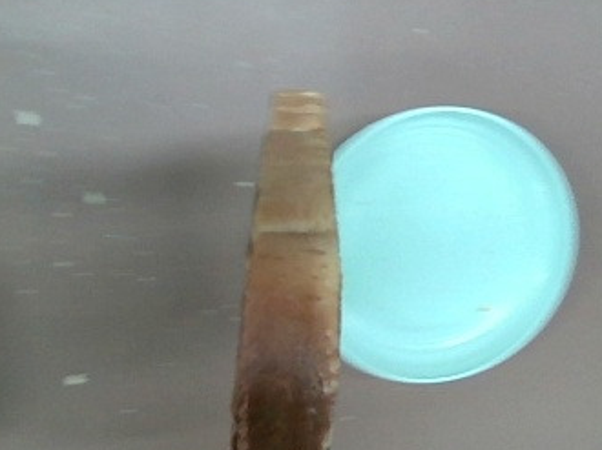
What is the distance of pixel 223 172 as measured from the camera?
0.48 m

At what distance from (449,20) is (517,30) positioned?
49mm

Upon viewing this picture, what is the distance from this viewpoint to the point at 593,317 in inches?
21.25

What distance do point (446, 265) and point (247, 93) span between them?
0.610 ft

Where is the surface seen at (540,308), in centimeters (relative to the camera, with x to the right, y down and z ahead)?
(17.7, 6.2, 51.6)

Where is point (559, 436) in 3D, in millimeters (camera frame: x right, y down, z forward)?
(208, 170, 562)

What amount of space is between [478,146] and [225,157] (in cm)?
17.5

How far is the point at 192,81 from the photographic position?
0.47m

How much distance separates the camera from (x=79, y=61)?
0.46 meters

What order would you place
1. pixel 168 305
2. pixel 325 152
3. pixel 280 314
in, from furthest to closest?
pixel 168 305, pixel 325 152, pixel 280 314

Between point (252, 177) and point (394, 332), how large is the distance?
0.500 feet

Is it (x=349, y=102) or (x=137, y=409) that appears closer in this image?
(x=349, y=102)

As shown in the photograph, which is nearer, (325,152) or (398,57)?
(325,152)

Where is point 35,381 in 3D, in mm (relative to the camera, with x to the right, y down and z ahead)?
(-187, 110, 504)

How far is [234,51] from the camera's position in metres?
0.46

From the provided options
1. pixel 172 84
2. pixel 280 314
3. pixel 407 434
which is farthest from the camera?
pixel 407 434

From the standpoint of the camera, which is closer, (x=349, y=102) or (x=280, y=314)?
(x=280, y=314)

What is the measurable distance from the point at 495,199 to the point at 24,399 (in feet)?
1.19

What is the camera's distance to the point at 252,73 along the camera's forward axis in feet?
1.54

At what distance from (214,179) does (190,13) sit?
109 mm

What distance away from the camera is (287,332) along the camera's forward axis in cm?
13.0

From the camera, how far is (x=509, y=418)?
0.55 meters

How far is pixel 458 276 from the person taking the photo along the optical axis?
51.1cm
